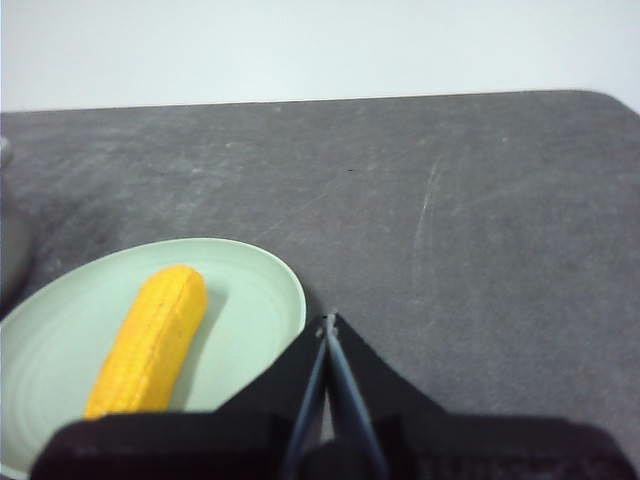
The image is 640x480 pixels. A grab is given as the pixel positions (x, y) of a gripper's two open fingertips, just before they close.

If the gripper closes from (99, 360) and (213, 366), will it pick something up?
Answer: Yes

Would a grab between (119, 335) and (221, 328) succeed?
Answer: Yes

